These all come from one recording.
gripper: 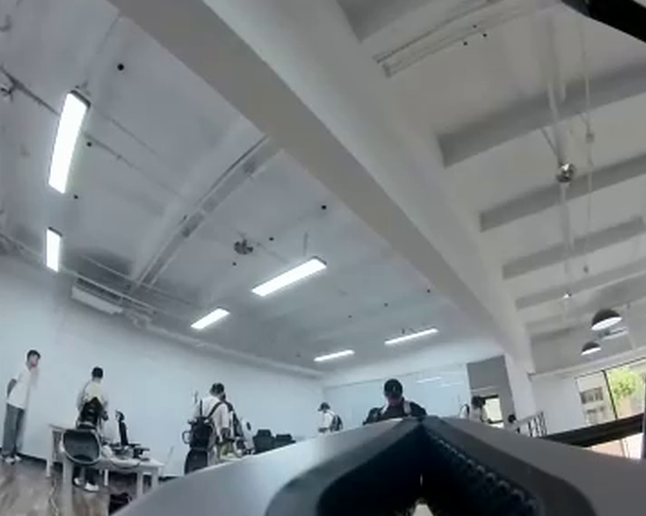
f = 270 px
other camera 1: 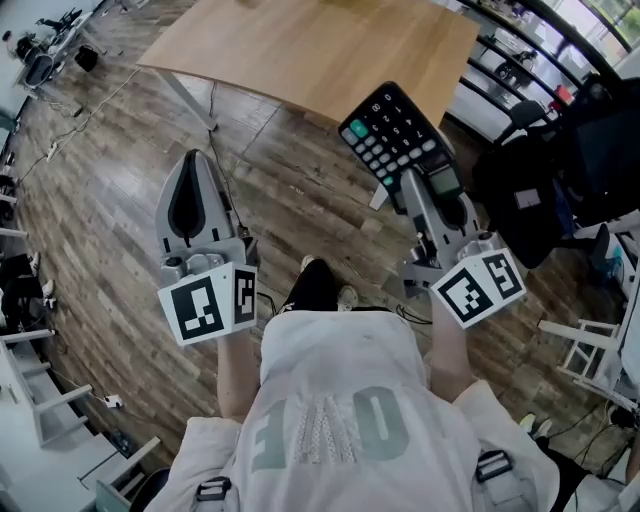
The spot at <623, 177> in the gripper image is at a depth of 218 centimeters.
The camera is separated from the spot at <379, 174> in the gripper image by 134 centimeters.
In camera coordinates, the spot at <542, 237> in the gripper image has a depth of 363 centimeters.
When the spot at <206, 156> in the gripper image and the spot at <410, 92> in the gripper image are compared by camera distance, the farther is the spot at <206, 156> in the gripper image.
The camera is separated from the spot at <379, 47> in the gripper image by 182 centimeters.
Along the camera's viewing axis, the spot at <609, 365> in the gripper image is 384 centimeters out.
